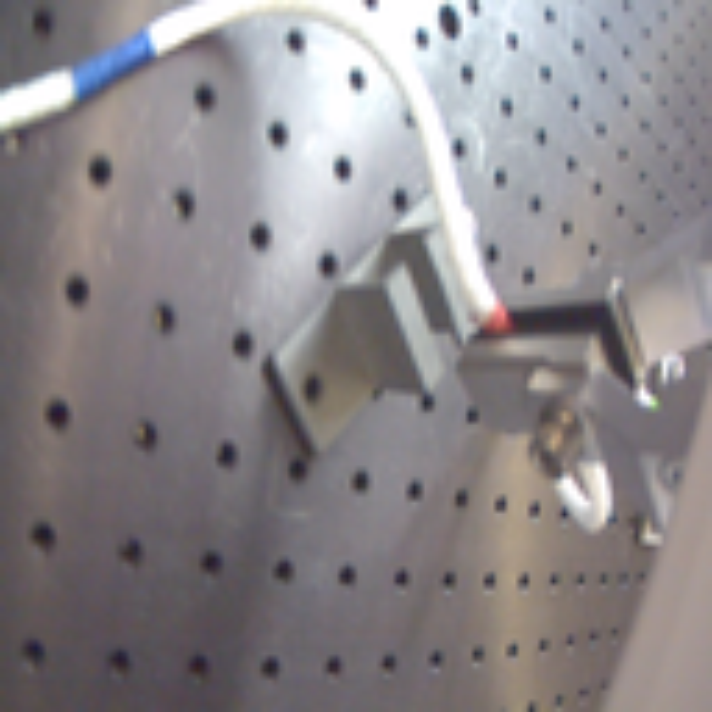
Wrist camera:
The estimated depth of point (203, 464) from the camera is 16.1 centimeters.
Along the camera's viewing axis, point (169, 481) is 15.5 centimeters out.
Relative to the camera, point (292, 225) sits at a depth of 17.6 centimeters.
Measured from the camera, the farther of point (425, 508) and point (214, 470) is point (425, 508).
Point (175, 614) has a depth from the camera of 15.7 centimeters.
